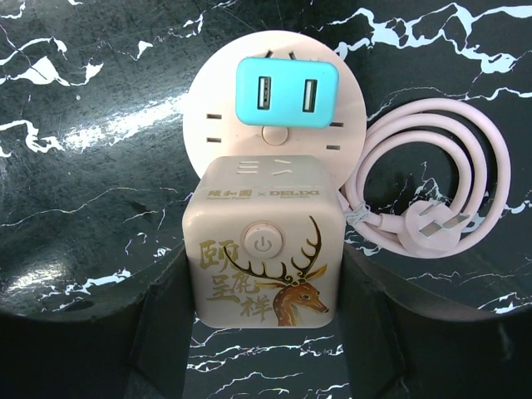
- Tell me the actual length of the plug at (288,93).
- 3.9 cm
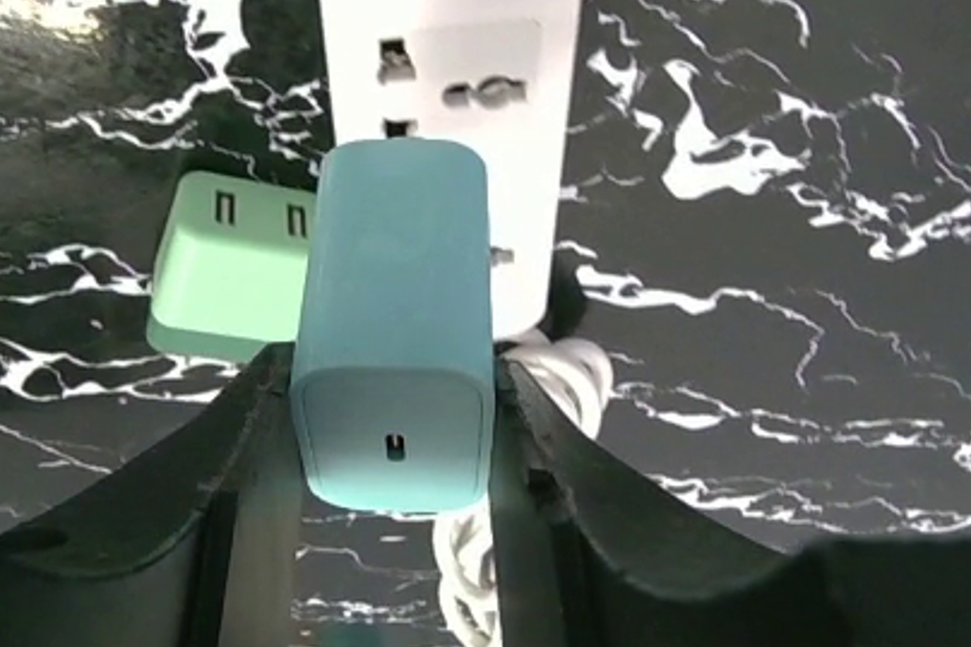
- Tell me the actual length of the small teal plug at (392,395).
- 5.7 cm
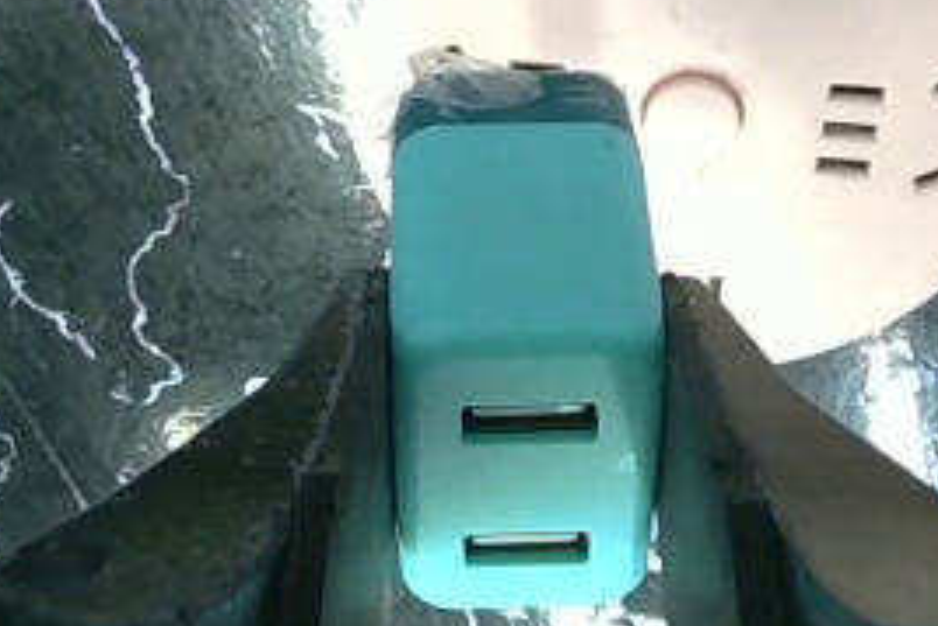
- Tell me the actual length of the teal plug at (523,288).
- 5.5 cm
